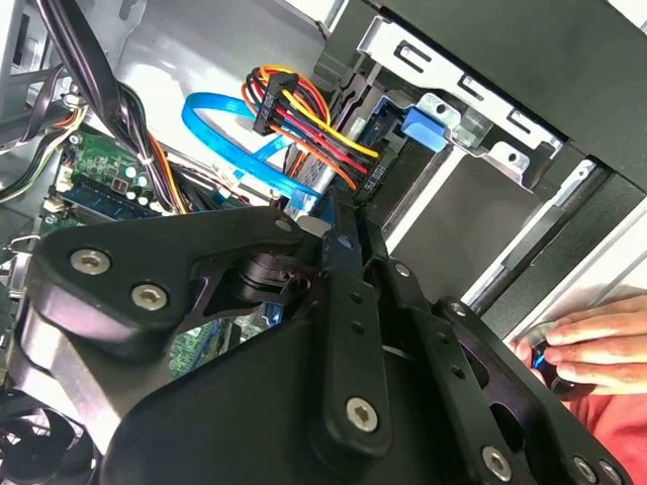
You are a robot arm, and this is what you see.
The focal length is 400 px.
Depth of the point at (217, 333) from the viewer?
35.4 cm.
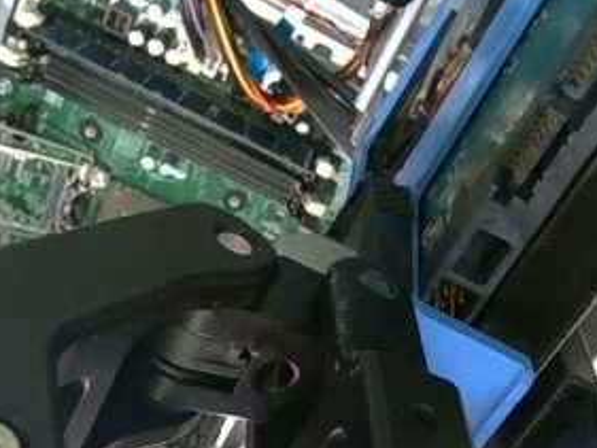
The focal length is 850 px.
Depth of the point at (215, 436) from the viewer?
49.1 cm.
